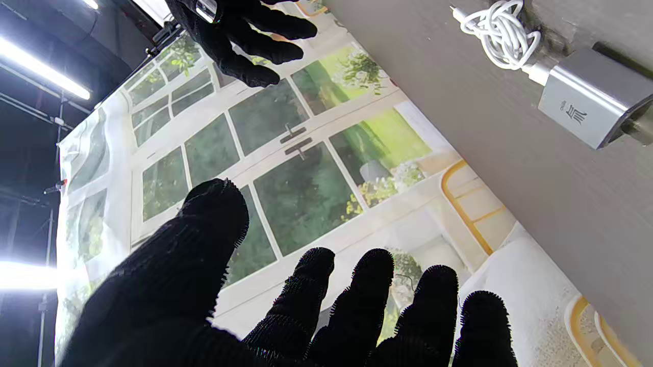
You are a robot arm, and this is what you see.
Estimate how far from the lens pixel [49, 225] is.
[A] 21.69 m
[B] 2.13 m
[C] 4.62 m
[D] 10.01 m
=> B
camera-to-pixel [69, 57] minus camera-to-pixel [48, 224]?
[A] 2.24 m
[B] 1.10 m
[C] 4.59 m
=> B
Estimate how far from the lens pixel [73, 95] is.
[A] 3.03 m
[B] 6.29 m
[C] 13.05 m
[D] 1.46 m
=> A
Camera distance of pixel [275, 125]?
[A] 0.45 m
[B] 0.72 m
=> B
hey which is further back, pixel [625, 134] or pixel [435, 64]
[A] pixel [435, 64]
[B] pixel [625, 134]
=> A
